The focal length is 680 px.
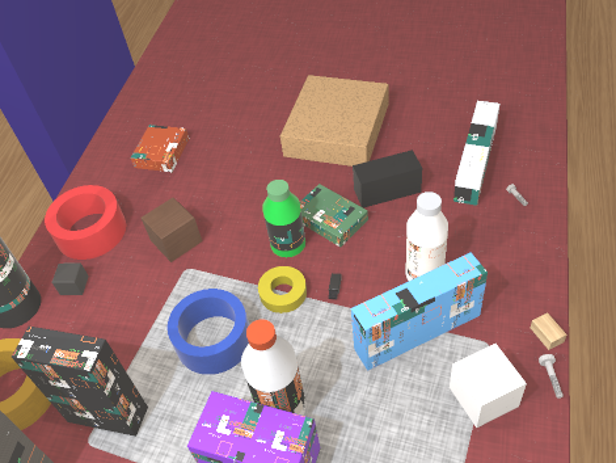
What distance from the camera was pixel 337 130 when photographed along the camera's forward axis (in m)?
1.099

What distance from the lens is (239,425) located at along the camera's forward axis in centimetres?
74.9

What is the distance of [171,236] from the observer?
984 millimetres

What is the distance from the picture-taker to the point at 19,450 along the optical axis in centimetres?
73.0

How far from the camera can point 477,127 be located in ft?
3.508

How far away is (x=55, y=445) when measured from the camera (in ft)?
2.776

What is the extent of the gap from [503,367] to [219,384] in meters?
0.356

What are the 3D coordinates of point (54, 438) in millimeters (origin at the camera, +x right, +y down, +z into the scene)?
(-320, 261, 852)

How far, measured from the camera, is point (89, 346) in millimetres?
734

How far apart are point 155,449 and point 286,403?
188 mm

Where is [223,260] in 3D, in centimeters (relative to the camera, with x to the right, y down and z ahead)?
(-12.6, 4.3, 101.1)

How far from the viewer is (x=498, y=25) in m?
1.316
